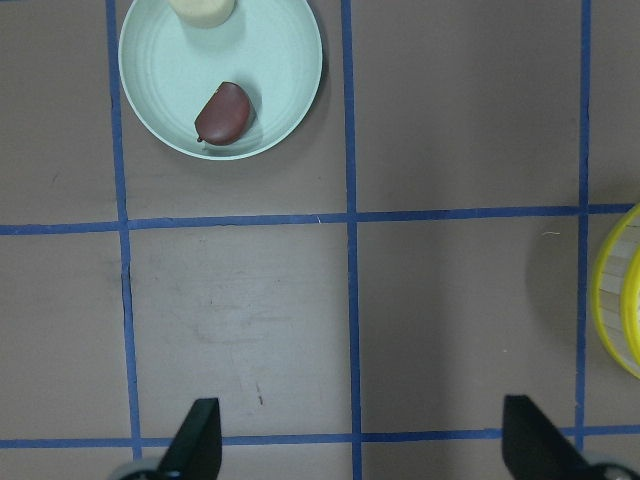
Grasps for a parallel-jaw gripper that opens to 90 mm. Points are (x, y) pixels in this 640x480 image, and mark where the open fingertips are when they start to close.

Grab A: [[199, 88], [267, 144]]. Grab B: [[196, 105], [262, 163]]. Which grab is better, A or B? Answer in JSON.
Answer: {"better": "A", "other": "blocked"}

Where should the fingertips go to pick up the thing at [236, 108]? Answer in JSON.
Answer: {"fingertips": [[202, 152], [257, 87]]}

